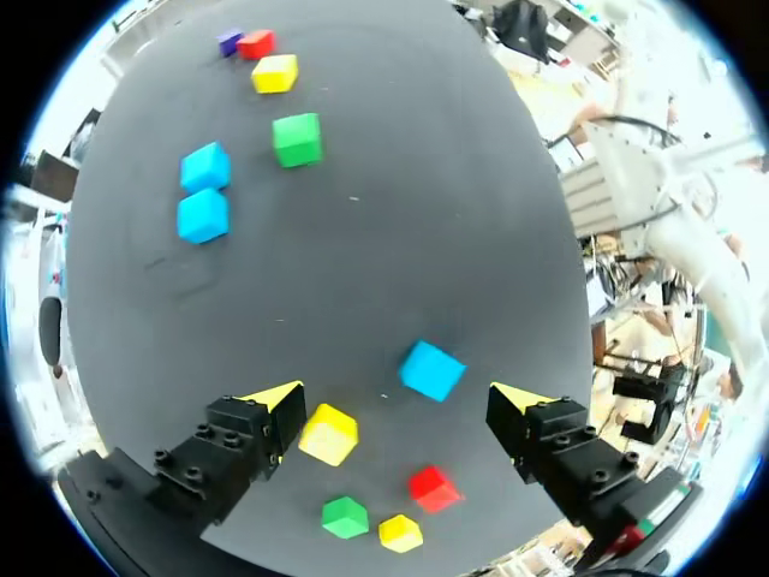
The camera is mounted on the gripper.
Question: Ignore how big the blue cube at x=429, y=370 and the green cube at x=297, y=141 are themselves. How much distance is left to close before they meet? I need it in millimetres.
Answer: 152

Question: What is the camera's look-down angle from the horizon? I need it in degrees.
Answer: 83

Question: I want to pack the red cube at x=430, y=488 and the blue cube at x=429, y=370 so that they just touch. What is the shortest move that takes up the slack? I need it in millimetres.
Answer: 80

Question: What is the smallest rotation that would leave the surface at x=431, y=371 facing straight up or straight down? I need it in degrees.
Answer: 4

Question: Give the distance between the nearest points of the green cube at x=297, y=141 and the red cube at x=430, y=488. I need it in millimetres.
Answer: 266

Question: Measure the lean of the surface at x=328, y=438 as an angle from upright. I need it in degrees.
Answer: 88

